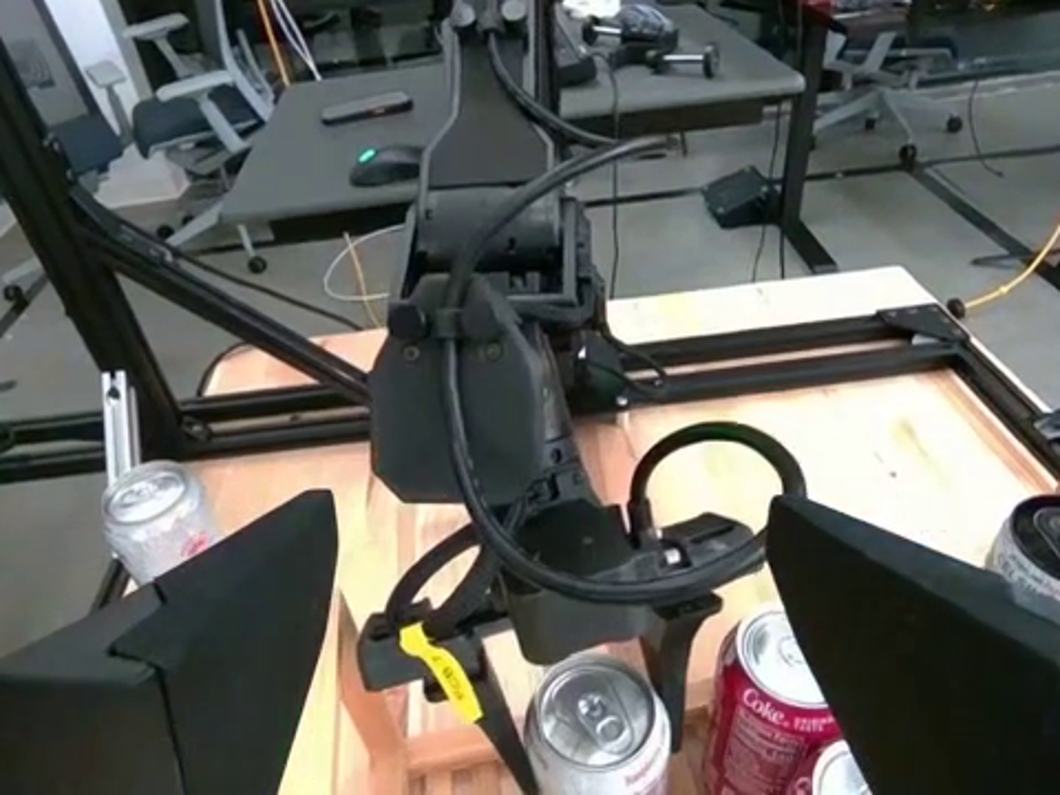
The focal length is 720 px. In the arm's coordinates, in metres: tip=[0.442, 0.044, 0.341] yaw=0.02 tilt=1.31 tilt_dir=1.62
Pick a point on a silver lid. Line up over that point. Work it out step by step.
Silver lid: at (595, 709)
Where the gripper would land: below the image
Offset right in the image ≈ 0.005 m
Offset up in the image ≈ 0.099 m
Image right, in the arm's axes = (cos(yaw), sin(yaw)) = (cos(0.02), sin(0.02)) = (1.000, 0.020)
Image up, in the arm's axes = (-sin(yaw), cos(yaw)) = (-0.020, 1.000)
Move = offset right * image right + offset up * image up = 0.005 * (1.000, 0.020) + 0.099 * (-0.020, 1.000) = (0.003, 0.099) m
Target = tip + move = (0.442, 0.044) + (0.003, 0.099) = (0.445, 0.143) m
Length of the move = sqrt(0.003^2 + 0.099^2) = 0.099 m
Lined up before the move (within 0.02 m)? 0.099 >= 0.02, so no
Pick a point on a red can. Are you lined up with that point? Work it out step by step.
Red can: at (771, 721)
Where the gripper would land: below the image
Offset right in the image ≈ 0.082 m
Offset up in the image ≈ 0.091 m
Image right, in the arm's axes = (cos(yaw), sin(yaw)) = (cos(0.02), sin(0.02)) = (1.000, 0.020)
Image up, in the arm's axes = (-sin(yaw), cos(yaw)) = (-0.020, 1.000)
Move = offset right * image right + offset up * image up = 0.082 * (1.000, 0.020) + 0.091 * (-0.020, 1.000) = (0.080, 0.093) m
Target = tip + move = (0.442, 0.044) + (0.080, 0.093) = (0.522, 0.137) m
Length of the move = sqrt(0.080^2 + 0.093^2) = 0.123 m
Lined up (within 0.02 m)? 0.123 >= 0.02, so no
